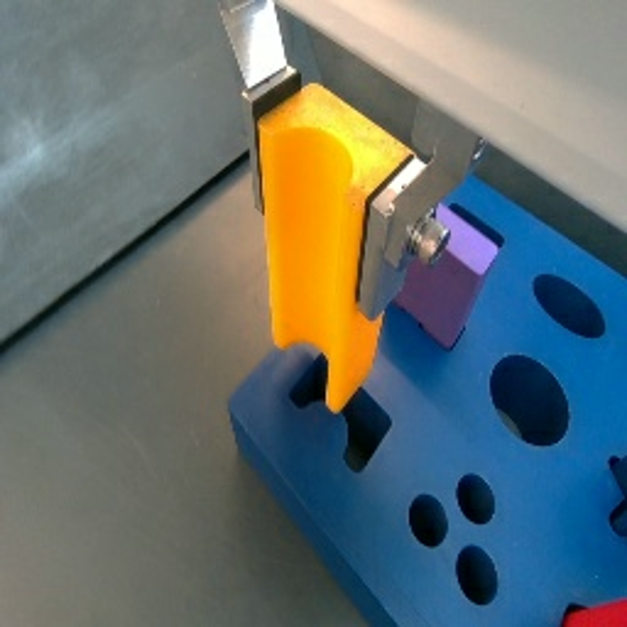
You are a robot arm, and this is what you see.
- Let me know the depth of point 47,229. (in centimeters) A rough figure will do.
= 29
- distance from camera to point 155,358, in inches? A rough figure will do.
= 11
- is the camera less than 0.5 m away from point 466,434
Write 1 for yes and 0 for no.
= 1
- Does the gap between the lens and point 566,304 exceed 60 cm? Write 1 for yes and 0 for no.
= 0
